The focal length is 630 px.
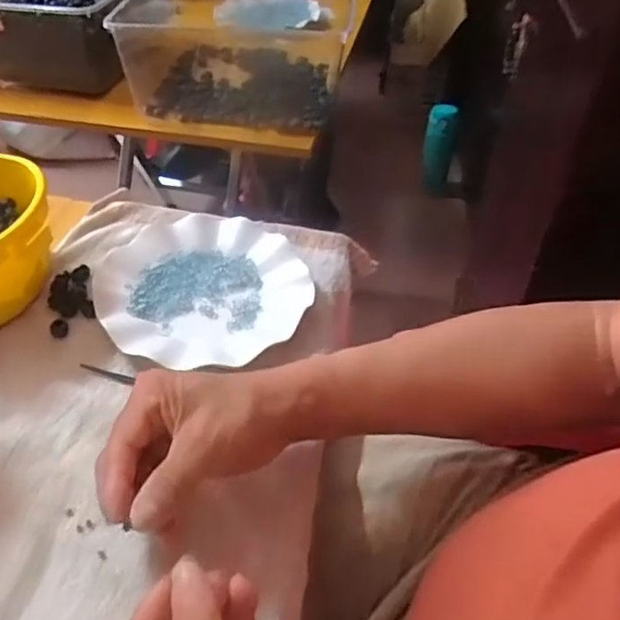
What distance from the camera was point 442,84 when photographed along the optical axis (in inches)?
64.78

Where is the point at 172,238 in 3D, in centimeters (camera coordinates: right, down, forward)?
(-13.4, -7.0, 59.4)

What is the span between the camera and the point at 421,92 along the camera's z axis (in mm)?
1661

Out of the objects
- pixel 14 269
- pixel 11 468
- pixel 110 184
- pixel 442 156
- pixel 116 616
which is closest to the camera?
pixel 116 616

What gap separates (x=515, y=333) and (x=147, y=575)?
0.28m

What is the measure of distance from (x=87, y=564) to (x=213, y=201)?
1.09 meters

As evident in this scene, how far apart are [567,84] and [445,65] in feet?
1.20

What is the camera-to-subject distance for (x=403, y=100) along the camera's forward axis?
1662 millimetres

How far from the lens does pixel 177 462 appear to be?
14.14 inches

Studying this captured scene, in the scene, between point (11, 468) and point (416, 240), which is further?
point (416, 240)

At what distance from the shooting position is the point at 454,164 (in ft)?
4.79

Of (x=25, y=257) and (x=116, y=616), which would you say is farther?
(x=25, y=257)

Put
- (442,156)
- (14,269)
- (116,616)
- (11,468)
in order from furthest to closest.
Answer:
(442,156) > (14,269) > (11,468) > (116,616)

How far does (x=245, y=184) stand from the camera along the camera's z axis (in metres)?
1.40

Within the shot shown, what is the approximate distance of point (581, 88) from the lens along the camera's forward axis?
4.357ft

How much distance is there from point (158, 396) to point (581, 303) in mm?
296

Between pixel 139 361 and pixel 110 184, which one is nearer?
pixel 139 361

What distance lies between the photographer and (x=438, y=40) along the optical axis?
157.9 cm

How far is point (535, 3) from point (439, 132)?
63.4cm

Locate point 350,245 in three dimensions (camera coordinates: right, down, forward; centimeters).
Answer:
(3.7, -6.8, 63.4)

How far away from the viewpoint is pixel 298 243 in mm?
633

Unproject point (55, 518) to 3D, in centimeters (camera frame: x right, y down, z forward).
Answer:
(-16.8, 13.4, 41.5)

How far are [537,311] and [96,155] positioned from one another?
55.34 inches
